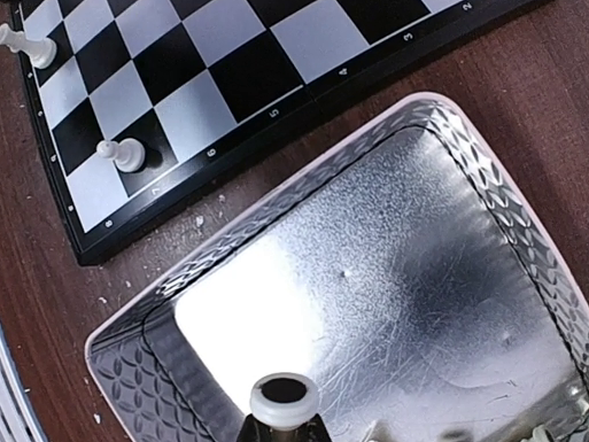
How far from point <454, 18> is point <7, 304>? Reply in plain English. Answer: In the real scene, point <7, 304> and point <454, 18> are separated by 310 millimetres, point to point.
How much farther from the viewer is point <145, 18> than point <454, 18>? Reply in plain English. Answer: Point <145, 18> is more remote from the camera than point <454, 18> by 30 millimetres.
distance from camera to point <160, 253>? Reply in plain English. Answer: The camera is separated from point <160, 253> by 185 millimetres.
Could you check which is nearer to the camera, point <7, 304> or point <242, 348>? Reply in plain English. Answer: Checking point <7, 304> against point <242, 348>, the one with less depth is point <242, 348>.
What is the direct line distance between point <145, 18> and point <522, 433>? Reply in plain English. Answer: The actual distance between point <145, 18> and point <522, 433> is close to 275 millimetres.
Checking: how far is point <160, 253> from point <326, 380>? Reply in plain English. Answer: Point <326, 380> lies at a distance from point <160, 253> of about 101 millimetres.
Less than 200 millimetres between the lens and point <326, 380>? (yes/no) Answer: yes
Where along the depth axis is point <522, 433>, counting from the camera? Reply in plain English. Answer: Point <522, 433> sits 144 millimetres from the camera.
